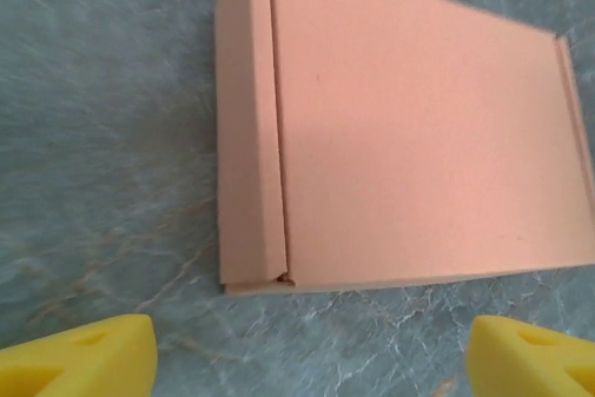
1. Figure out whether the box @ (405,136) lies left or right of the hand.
right
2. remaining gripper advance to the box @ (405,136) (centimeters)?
6.8
